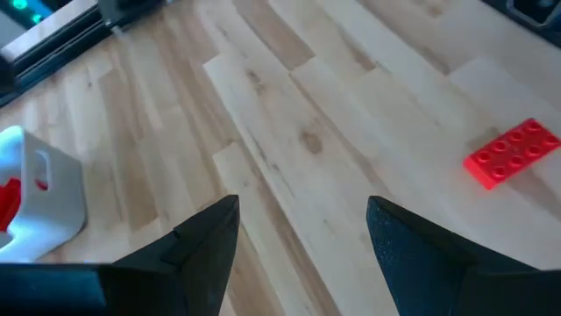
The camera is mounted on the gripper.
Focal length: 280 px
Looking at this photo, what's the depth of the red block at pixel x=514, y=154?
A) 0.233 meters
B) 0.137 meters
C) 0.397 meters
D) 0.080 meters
A

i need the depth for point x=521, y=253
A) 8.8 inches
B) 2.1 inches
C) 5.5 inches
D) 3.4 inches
A

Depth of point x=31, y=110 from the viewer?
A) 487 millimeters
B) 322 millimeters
A

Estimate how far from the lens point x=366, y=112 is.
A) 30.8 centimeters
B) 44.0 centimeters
A

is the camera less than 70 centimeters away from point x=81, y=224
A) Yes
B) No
A

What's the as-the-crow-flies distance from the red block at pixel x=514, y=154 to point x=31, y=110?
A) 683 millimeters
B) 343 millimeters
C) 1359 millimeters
A

